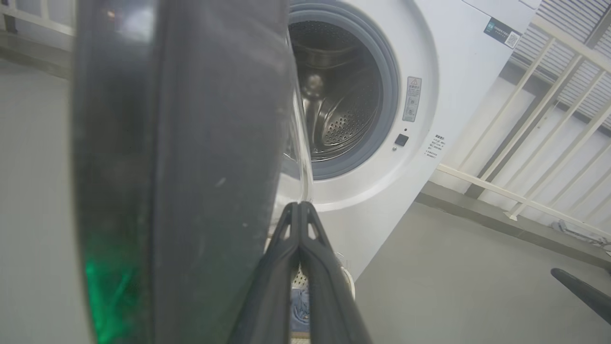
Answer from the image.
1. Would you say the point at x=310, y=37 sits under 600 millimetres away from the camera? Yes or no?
yes
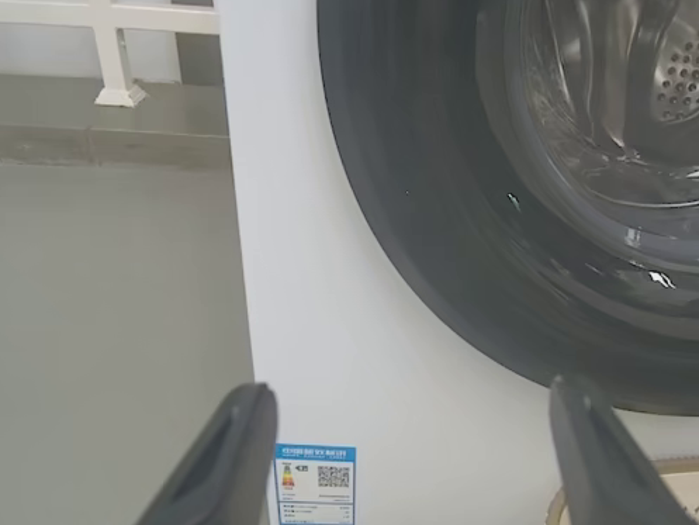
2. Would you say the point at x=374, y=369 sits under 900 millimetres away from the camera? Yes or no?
yes
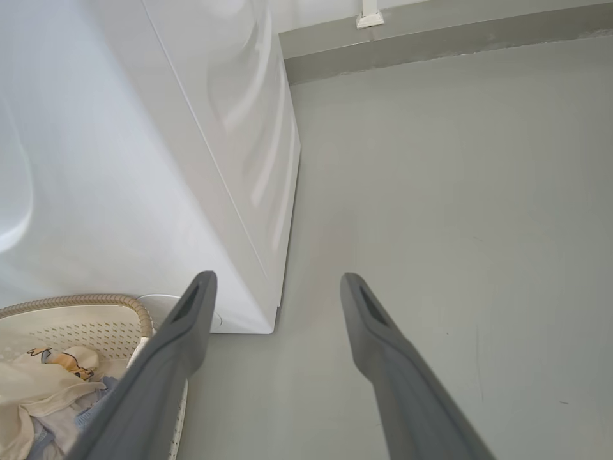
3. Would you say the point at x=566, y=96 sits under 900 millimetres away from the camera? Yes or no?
yes
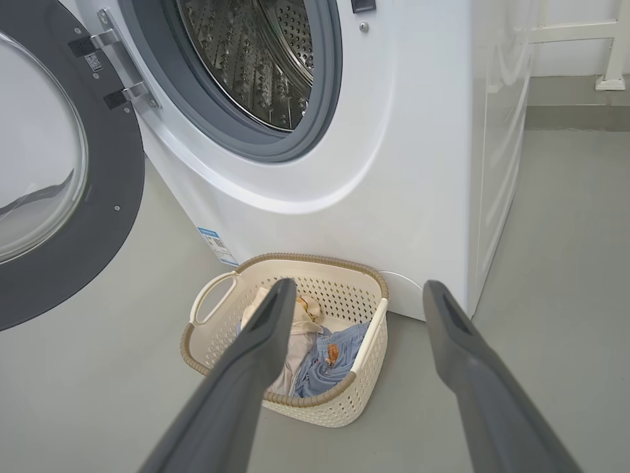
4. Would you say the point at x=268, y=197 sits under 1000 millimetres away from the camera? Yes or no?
yes
